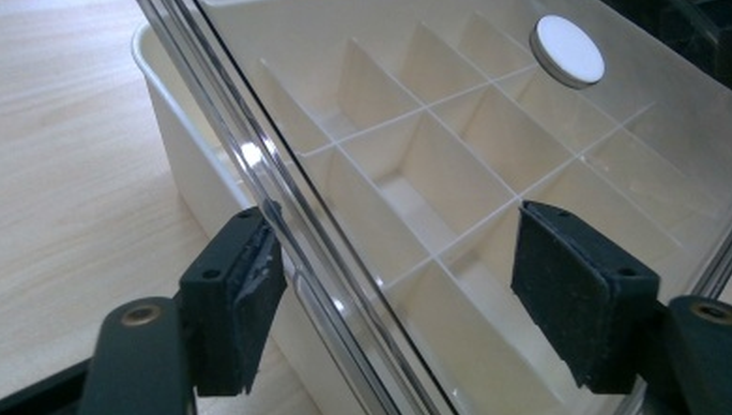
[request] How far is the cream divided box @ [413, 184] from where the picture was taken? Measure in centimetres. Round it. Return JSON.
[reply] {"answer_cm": 23}
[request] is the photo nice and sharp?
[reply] not really, it's a bit soft and grainy.
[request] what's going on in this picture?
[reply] two dark gripper fingers are held over a cream divided box with a clear cover and a round white disc on top, on a light wooden surface.
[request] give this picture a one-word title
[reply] compartments
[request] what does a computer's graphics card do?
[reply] it processes and renders the images that get shown on the screen.
